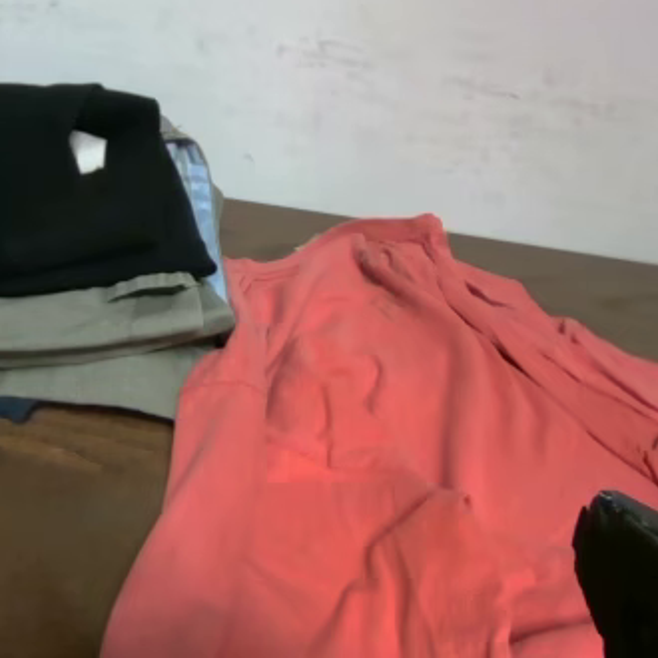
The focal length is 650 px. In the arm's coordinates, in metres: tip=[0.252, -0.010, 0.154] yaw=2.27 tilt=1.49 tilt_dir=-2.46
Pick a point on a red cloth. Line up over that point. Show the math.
Red cloth: pixel (415, 417)
Where the gripper would land: below the image
Offset right in the image ≈ 0.119 m
Offset up in the image ≈ 0.229 m
Image right, in the arm's axes = (cos(yaw), sin(yaw)) = (cos(2.27), sin(2.27)) = (-0.644, 0.765)
Image up, in the arm's axes = (-sin(yaw), cos(yaw)) = (-0.765, -0.644)
Move = offset right × image right + offset up × image up = 0.119 × (-0.644, 0.765) + 0.229 × (-0.765, -0.644) = (-0.252, -0.056) m
New position = tip + move = (0.252, -0.010) + (-0.252, -0.056) = (0.000, -0.066) m
Distance to move = √((-0.252)² + (-0.056)²) = 0.258 m
Lined up to begin with (within 0.02 m)? 0.258 ≥ 0.02, so no
